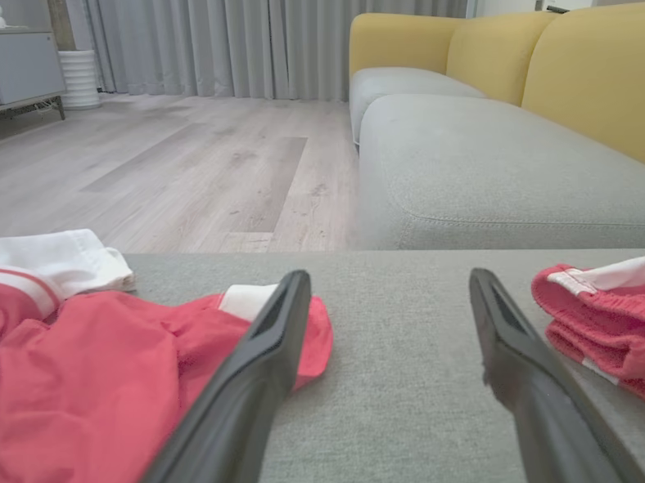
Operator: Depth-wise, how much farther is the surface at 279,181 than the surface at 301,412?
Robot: I'd say 142.4 centimetres.
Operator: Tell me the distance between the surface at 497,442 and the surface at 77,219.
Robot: Roughly 143.3 centimetres in a straight line.
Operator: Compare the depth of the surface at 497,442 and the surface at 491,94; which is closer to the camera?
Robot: The nearer one is the surface at 497,442.
